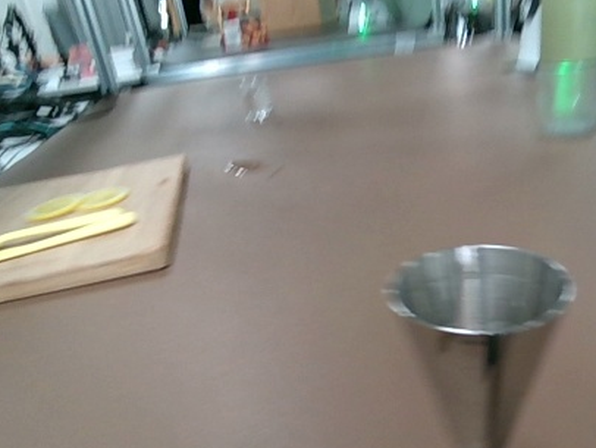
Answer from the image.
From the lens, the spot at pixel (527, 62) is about 1129 millimetres away.
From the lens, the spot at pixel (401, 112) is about 929 millimetres away.
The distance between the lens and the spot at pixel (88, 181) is 730 millimetres.
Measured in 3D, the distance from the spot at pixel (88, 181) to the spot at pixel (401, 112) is 482 millimetres.
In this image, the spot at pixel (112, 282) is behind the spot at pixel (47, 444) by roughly 180 millimetres.
